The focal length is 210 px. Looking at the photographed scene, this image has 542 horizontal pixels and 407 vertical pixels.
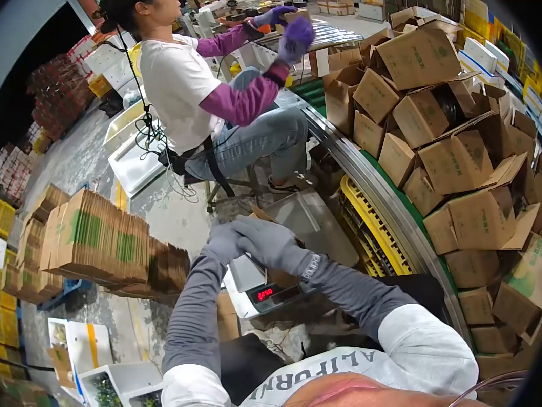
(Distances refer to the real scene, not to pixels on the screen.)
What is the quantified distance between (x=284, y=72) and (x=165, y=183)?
3.263 ft

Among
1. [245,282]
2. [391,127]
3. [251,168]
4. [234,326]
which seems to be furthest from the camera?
[251,168]

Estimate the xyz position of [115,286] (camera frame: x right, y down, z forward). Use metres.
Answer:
(-0.572, 0.311, 0.572)

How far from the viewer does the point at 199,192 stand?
3.498 feet

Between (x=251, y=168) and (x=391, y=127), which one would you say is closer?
(x=391, y=127)

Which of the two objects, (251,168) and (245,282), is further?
(251,168)

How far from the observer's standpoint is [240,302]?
68.4 cm

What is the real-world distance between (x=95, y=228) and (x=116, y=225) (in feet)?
0.290

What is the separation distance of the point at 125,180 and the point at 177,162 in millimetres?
726

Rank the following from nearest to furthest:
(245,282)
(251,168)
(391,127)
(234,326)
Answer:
(391,127) → (245,282) → (234,326) → (251,168)

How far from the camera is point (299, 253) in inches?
15.54

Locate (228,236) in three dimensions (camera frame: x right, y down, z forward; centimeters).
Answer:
(-8.7, 6.6, 41.5)

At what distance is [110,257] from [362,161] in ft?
2.507

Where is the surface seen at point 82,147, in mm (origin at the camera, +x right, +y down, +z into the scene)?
(-2499, -788, 1868)

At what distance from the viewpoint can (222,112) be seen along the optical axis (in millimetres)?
484

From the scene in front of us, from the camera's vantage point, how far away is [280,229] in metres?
0.420

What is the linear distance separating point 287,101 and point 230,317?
863 mm

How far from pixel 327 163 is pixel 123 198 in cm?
131.8

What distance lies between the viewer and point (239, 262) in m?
0.667

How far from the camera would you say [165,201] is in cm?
110.1

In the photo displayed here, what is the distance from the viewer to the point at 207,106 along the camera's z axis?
470 millimetres

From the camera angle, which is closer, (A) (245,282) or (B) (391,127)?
(B) (391,127)

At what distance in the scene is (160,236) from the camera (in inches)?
39.52
